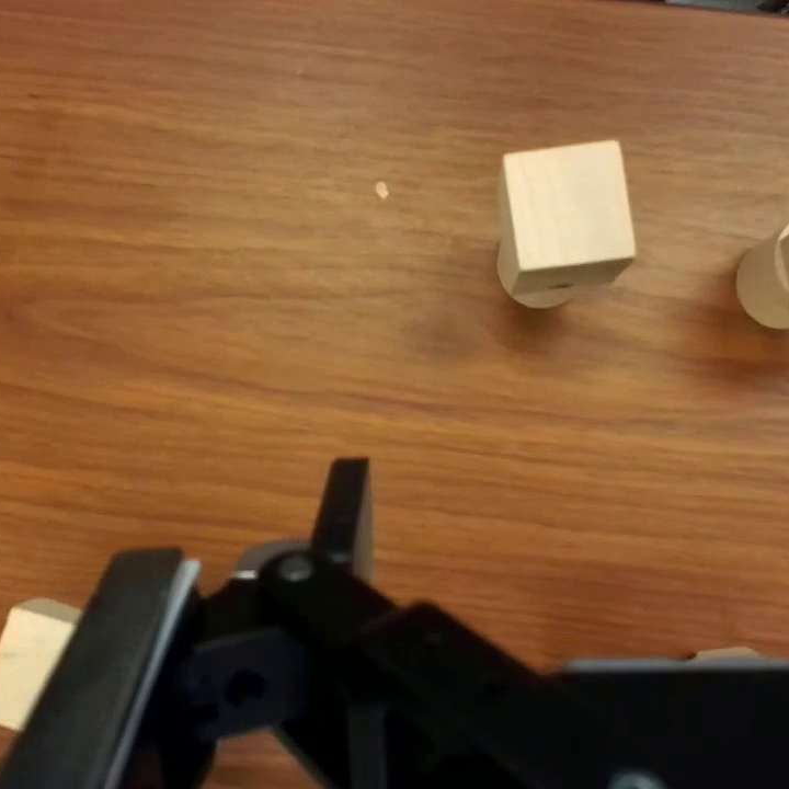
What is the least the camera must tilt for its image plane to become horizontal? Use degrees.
6 deg.
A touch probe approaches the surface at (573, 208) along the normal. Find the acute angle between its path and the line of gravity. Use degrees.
2 deg.
